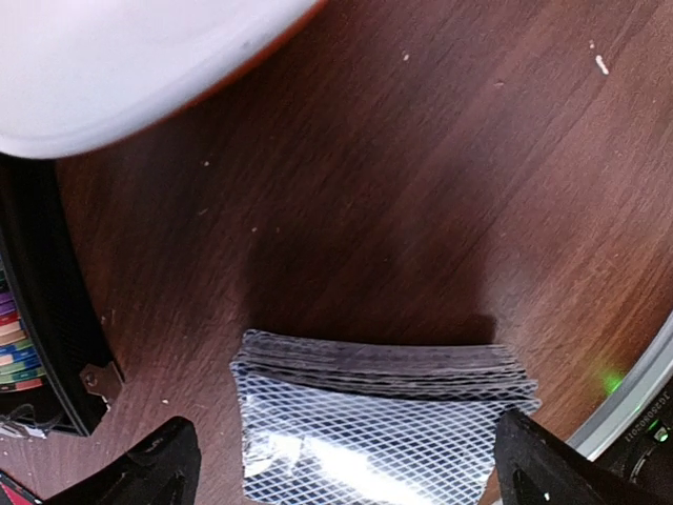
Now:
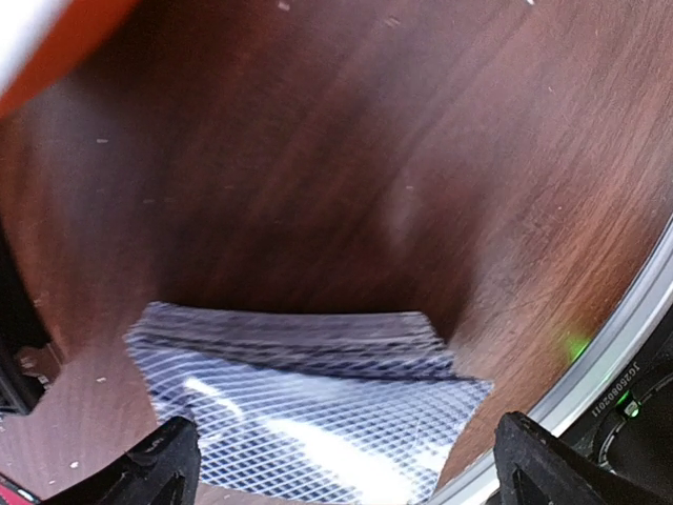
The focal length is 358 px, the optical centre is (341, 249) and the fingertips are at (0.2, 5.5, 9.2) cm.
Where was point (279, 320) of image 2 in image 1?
[385, 351]
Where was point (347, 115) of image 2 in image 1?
[457, 166]
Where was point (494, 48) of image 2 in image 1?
[578, 114]
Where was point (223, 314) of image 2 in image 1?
[328, 344]
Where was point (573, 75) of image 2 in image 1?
[635, 138]
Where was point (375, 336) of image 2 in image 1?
[474, 365]
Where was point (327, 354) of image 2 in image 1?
[435, 382]
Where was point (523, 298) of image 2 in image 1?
[580, 333]
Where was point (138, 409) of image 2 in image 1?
[203, 433]
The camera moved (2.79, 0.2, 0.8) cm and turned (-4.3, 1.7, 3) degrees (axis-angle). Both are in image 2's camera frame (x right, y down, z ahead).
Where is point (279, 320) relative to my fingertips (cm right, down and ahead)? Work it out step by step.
In image 1: (385, 351)
Lens distortion: small
Corrected for the turn = (385, 351) rotated by (4.3, -1.7, -3) degrees = (378, 320)
Parallax in x = 378 - 279 = 99 px
Pixels from centre = 378 - 341 = 37 px
Depth = (focal length * move right - pixels from centre * move ahead) / parallax = (358 * 2.79 - 37 * 0.8) / 99 = (998.82 - 29.6) / 99 = 969.22 / 99 = 9.8 cm
Right of the camera = (x - centre x) * depth / focal length = (279 - 341) * 9.8 / 358 = -1.7 cm
Down from the camera = (y - centre y) * depth / focal length = (320 - 249) * 9.8 / 358 = 1.9 cm
From the fingertips = (right, down, depth) - fingertips = (-1.7, 1.9, 9.8) - (0.2, 5.5, 9.2) = (-1.9, -3.6, 0.6) cm
Would closing now pinch that exact spot? no
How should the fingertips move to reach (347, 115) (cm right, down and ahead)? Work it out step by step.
In image 1: (457, 166)
Lens distortion: small
Corrected for the turn = (457, 166) rotated by (4.3, -1.7, -3) degrees = (442, 132)
Parallax in x = 442 - 347 = 95 px
Pixels from centre = 442 - 341 = 101 px
Depth = (focal length * move right - pixels from centre * move ahead) / parallax = (358 * 2.79 - 101 * 0.8) / 95 = (998.82 - 80.8) / 95 = 918.02 / 95 = 9.7 cm
Right of the camera ~ 0.2 cm
Down from the camera ~ -3.8 cm
From the fingertips = (right, down, depth) - fingertips = (0.2, -3.8, 9.7) - (0.2, 5.5, 9.2) = (0.0, -9.3, 0.5) cm
Would closing now pinch that exact spot? no
